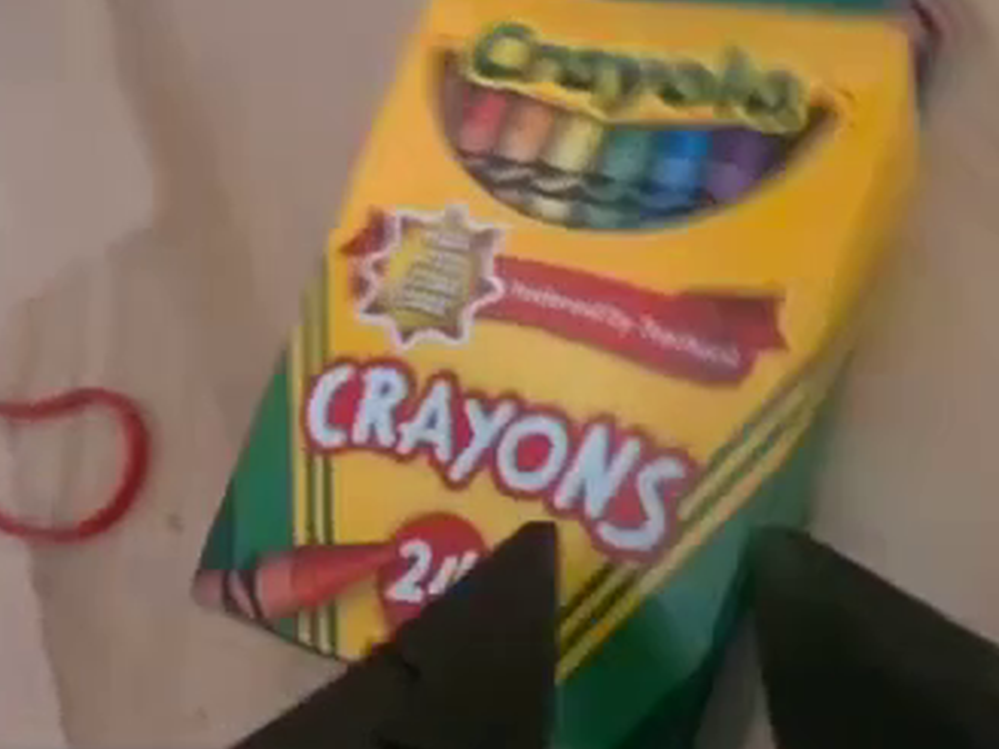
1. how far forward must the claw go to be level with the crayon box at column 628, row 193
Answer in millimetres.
Around 56 mm forward.
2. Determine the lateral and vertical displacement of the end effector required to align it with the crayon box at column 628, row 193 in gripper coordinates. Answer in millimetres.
Shift 3 mm left and 31 mm up.
